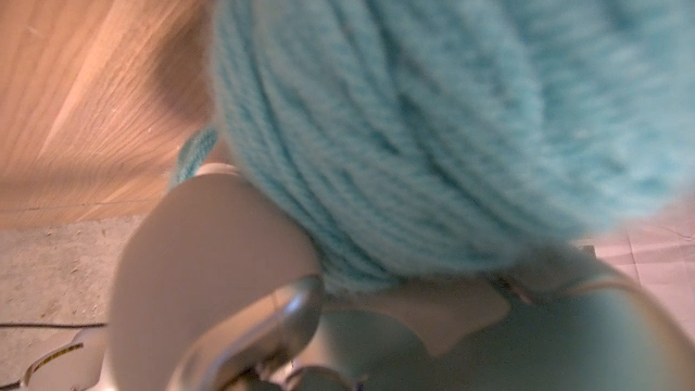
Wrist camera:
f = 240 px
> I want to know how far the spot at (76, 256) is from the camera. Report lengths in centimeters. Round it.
65 cm
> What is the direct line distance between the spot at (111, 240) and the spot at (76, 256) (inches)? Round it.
3 in
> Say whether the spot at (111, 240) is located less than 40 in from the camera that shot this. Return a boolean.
true
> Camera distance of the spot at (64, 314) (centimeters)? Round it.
62 cm
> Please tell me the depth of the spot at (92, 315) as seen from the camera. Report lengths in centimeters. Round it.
66 cm
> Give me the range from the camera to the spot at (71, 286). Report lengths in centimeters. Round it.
63 cm
